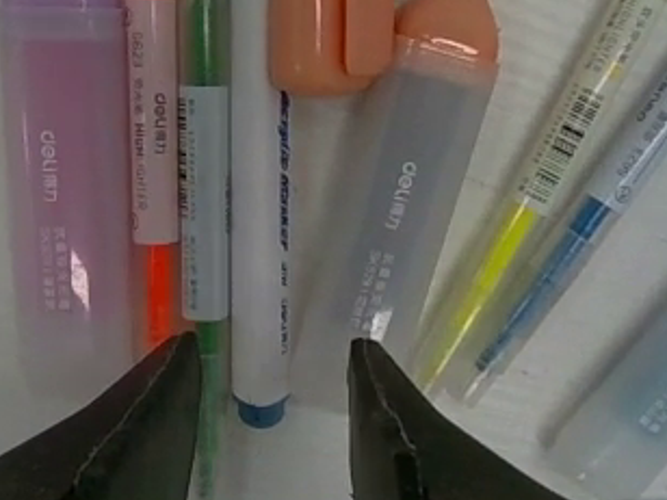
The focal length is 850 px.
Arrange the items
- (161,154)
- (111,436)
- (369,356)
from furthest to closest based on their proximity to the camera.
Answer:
(161,154), (369,356), (111,436)

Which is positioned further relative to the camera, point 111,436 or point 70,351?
point 70,351

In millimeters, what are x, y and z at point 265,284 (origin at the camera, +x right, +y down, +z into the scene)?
(-15, 7, 181)

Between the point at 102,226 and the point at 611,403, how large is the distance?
117 mm

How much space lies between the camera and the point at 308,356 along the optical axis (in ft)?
0.620

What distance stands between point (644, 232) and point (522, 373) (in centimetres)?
4.1

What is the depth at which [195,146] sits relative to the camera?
0.554 ft

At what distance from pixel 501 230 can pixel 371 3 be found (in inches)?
2.19

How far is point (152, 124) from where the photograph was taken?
167mm

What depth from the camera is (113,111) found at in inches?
6.47

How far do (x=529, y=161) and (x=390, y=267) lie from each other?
0.122ft

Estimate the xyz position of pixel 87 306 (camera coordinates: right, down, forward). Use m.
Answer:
(-0.051, 0.012, 0.175)

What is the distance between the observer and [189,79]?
0.167m

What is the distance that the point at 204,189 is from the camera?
172 mm

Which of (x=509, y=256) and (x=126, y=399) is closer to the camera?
(x=126, y=399)

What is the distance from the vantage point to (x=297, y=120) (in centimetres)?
17.7

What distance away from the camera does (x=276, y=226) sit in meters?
0.176

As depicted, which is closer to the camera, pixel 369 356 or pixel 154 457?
pixel 154 457

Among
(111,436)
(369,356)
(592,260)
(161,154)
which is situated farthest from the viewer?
(592,260)

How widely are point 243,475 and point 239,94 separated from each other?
0.287ft

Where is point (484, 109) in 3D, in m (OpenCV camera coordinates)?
(0.030, -0.028, 0.169)

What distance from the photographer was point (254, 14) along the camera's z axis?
0.160 m

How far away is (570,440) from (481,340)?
0.032 metres
